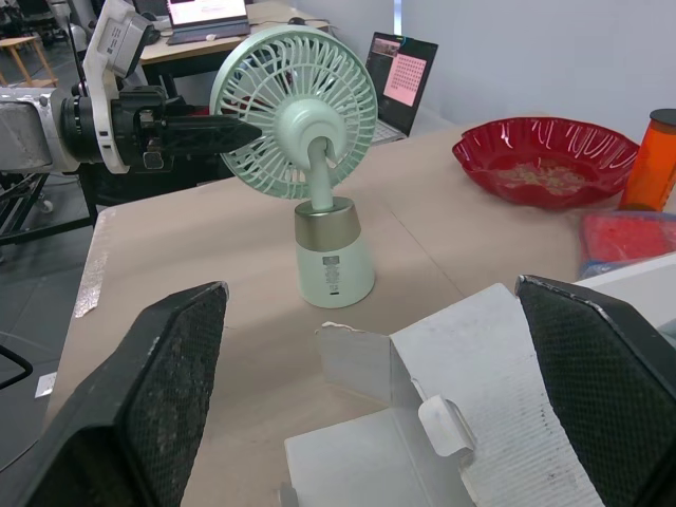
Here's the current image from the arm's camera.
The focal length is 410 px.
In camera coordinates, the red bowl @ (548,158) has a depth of 60.8 centimetres.
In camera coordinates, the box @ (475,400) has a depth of 21.6 centimetres.
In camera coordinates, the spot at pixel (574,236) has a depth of 46.6 centimetres.
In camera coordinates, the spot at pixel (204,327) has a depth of 8.4 centimetres.
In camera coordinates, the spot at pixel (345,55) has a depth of 32.8 centimetres.
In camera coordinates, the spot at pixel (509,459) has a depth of 19.1 centimetres.
